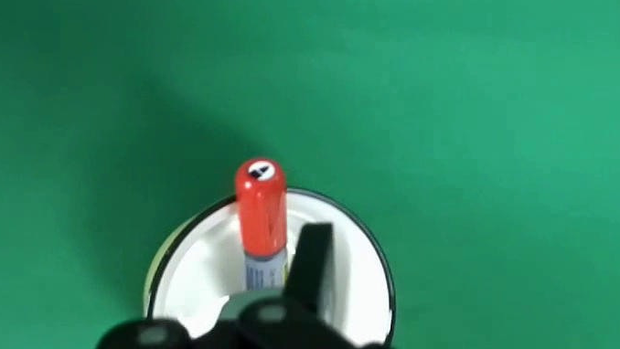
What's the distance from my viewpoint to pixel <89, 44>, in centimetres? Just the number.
32.0
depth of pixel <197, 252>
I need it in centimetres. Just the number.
25.4
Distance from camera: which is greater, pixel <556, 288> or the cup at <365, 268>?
pixel <556, 288>
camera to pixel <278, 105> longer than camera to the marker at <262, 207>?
Yep
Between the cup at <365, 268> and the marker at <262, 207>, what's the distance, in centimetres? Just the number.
5.7
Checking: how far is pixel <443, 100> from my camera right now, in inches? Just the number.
14.7
